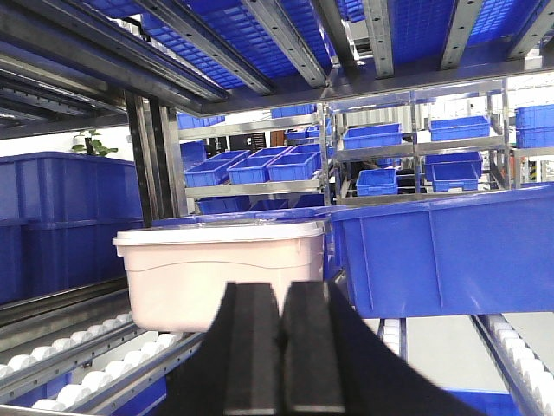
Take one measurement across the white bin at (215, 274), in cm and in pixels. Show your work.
True size ≈ 29.1 cm
Opposite edges: (129, 285), (323, 262)
Size in the image = √((323 − 129)² + (285 − 262)²) = 195 px
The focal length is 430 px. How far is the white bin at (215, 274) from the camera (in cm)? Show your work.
Distance = focal length × true size ÷ size in the image = 430 × 29.1 ÷ 195 = 64.2 cm
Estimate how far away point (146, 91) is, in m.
0.963
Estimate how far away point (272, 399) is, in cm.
7.5
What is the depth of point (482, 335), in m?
0.603
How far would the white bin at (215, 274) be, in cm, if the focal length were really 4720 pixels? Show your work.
Distance = focal length × true size ÷ size in the image = 4720 × 29.1 ÷ 195 = 704.4 cm
